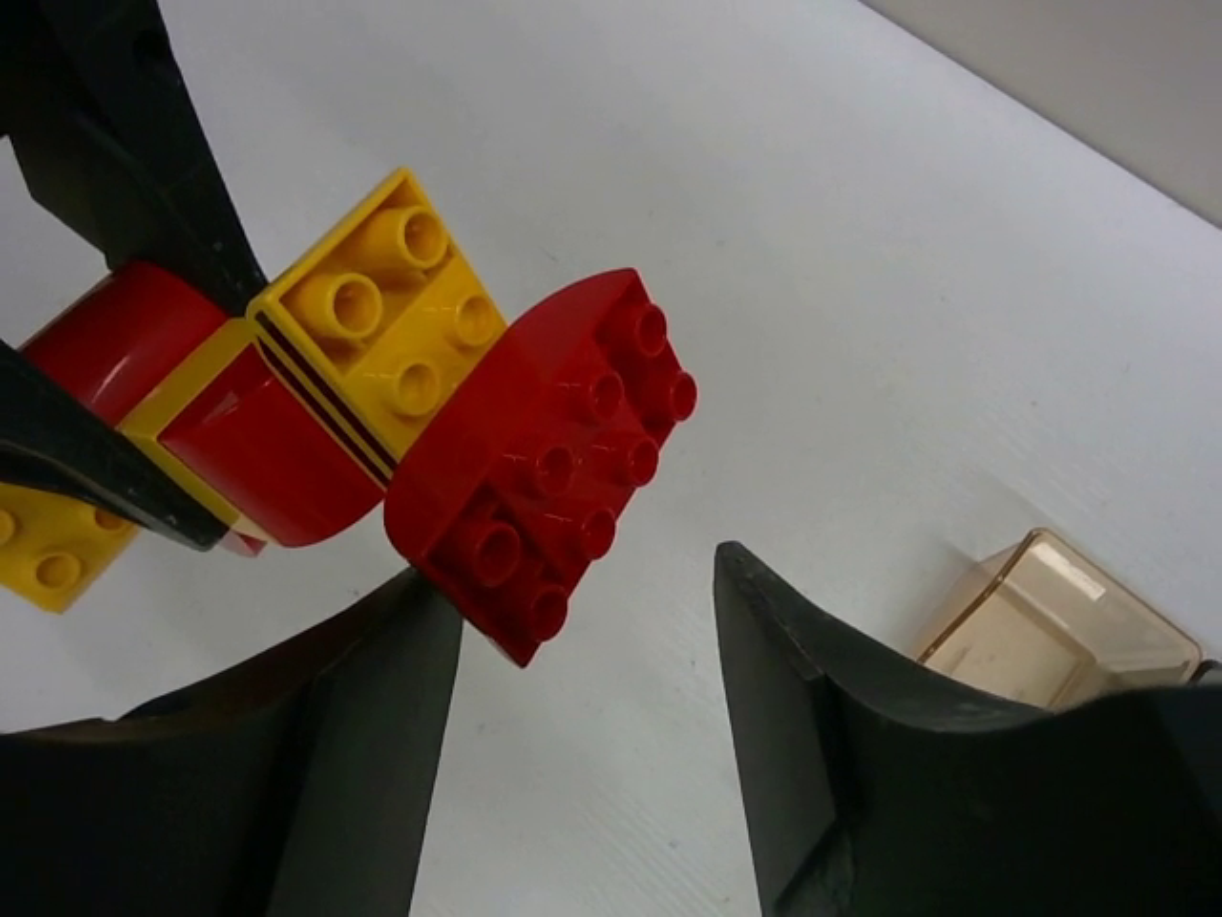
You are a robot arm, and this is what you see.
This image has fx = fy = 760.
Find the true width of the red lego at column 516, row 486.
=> 3.5 cm
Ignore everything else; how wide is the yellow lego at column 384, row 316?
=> 3.2 cm
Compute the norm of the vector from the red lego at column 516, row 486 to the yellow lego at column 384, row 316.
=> 3.4 cm
